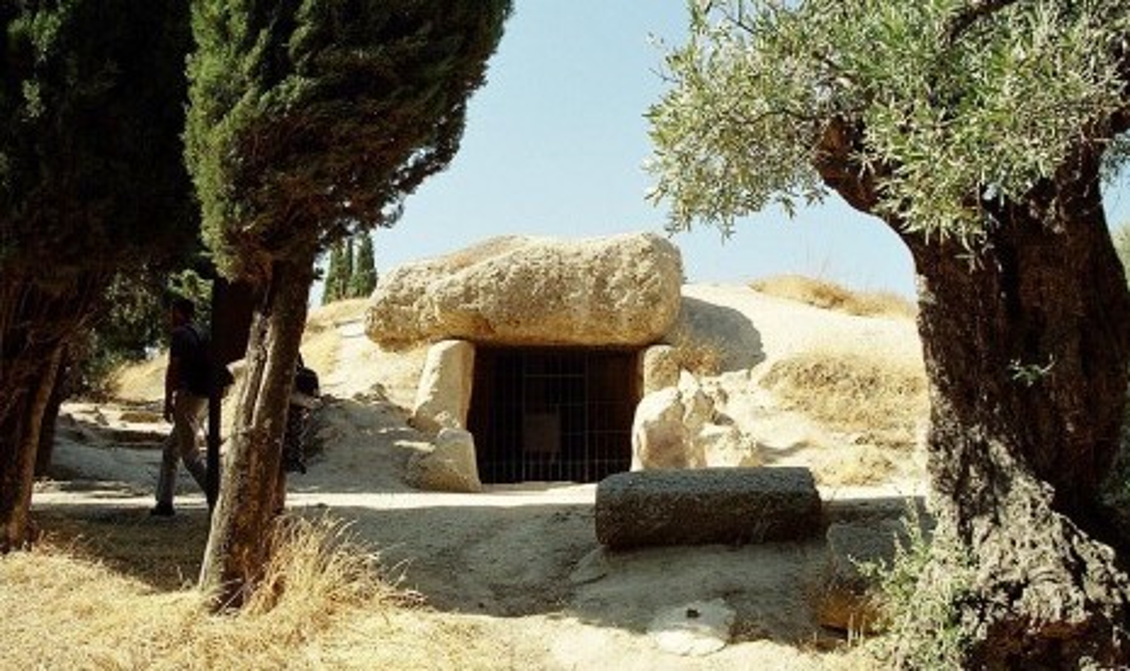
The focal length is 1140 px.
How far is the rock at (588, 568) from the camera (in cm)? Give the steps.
Endpoints: (570, 584), (608, 554)
Real size: about 32.8 cm
Size in the image = sqrt((608 - 570)^2 + (584 - 554)^2) = 48 px
Depth = focal length * real size / size in the image = 1140 * 32.8 / 48 = 779.0 cm
